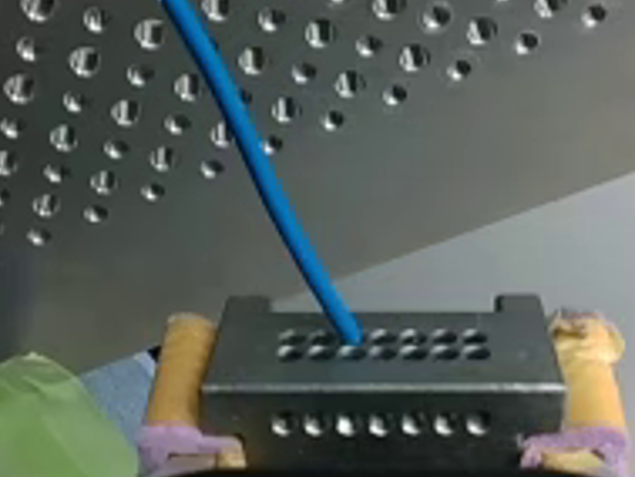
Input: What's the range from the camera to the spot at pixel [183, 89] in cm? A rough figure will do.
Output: 29 cm
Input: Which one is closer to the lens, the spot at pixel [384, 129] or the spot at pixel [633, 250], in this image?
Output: The spot at pixel [384, 129]
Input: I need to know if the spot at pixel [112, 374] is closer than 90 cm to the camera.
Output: Yes
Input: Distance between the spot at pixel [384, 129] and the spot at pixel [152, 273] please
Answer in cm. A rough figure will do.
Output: 9 cm
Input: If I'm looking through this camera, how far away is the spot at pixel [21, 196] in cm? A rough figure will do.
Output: 31 cm
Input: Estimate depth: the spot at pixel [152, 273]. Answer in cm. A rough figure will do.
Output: 34 cm
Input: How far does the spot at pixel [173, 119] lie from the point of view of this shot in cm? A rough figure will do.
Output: 29 cm
